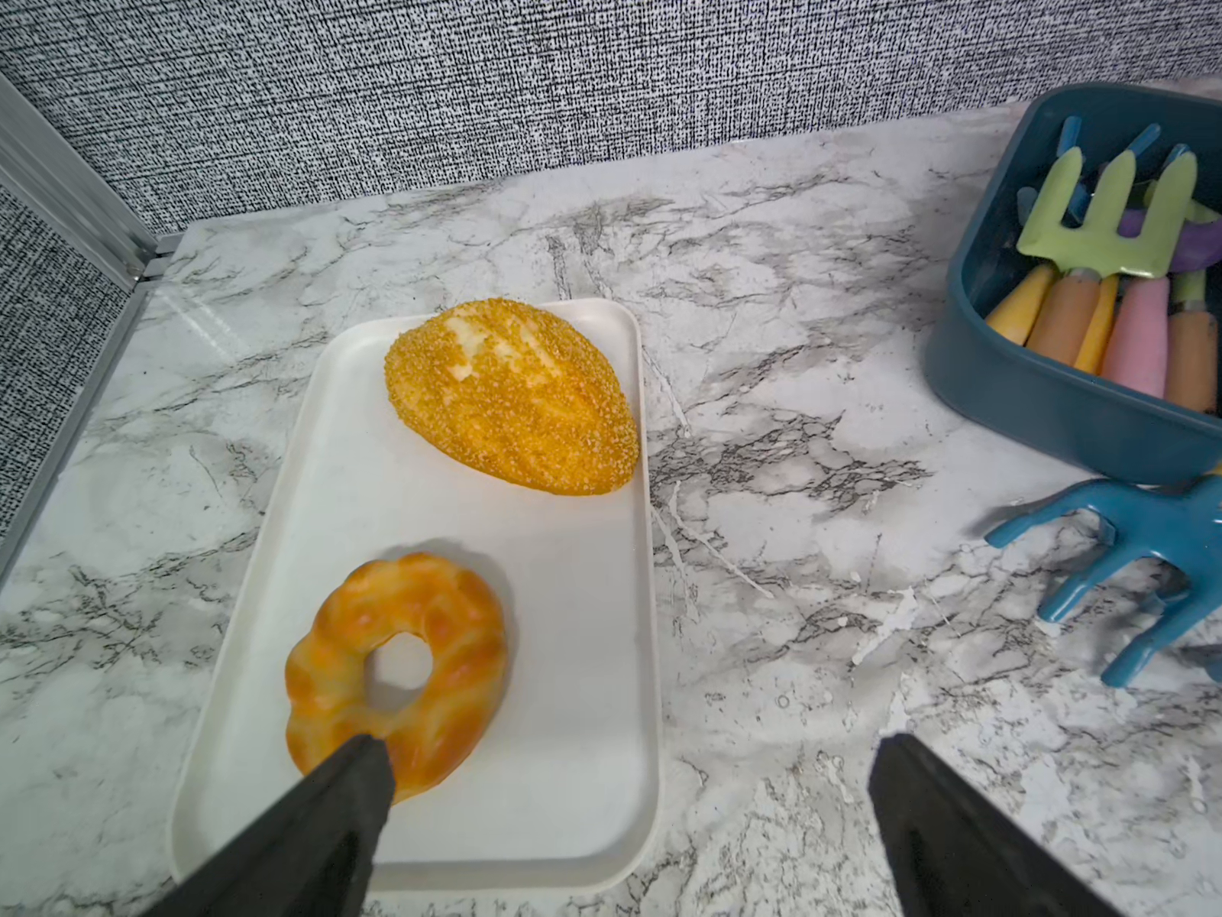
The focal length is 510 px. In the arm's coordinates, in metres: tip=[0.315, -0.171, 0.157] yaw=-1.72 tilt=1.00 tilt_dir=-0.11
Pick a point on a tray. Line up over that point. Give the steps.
Tray: at (545, 715)
Going straight down, the gripper lands at: (641, 776)
Offset right in the image ≈ -0.044 m
Offset up in the image ≈ 0.023 m
Image right, in the arm's axes = (cos(yaw), sin(yaw)) = (cos(-1.72), sin(-1.72)) = (-0.149, -0.989)
Image up, in the arm's axes = (-sin(yaw), cos(yaw)) = (0.989, -0.149)
Move = offset right × image right + offset up × image up = -0.044 × (-0.149, -0.989) + 0.023 × (0.989, -0.149) = (0.029, 0.040) m
New position = tip + move = (0.315, -0.171) + (0.029, 0.040) = (0.344, -0.131) m
Distance to move = √(0.029² + 0.040²) = 0.049 m
Lined up to begin with (within 0.02 m)? 0.049 ≥ 0.02, so no
